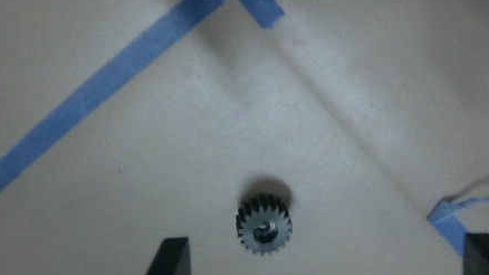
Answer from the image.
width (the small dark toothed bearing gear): 2.2 cm
